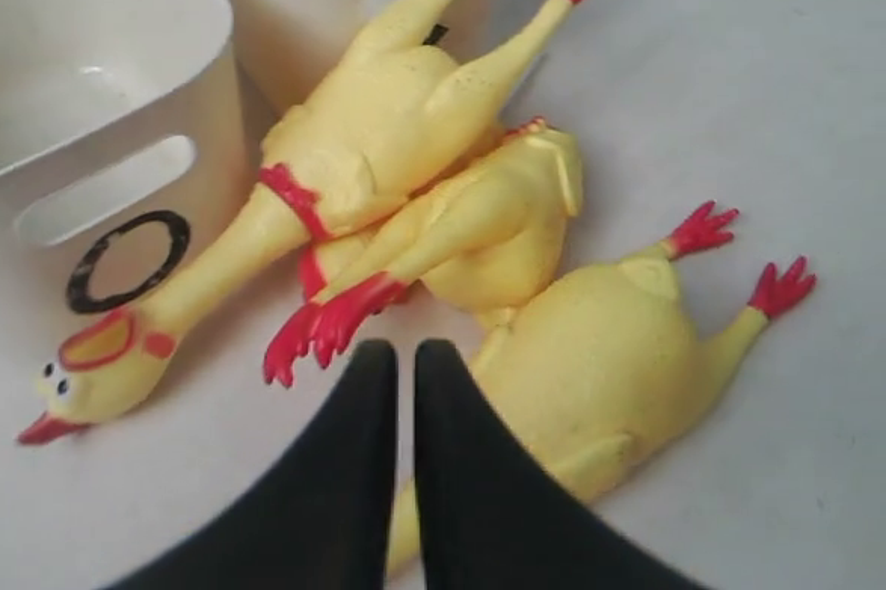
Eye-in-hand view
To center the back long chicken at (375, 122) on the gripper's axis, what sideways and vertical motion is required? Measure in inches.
0.6 inches to the left, then 1.1 inches down

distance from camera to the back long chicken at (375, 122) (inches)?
~14.9 inches

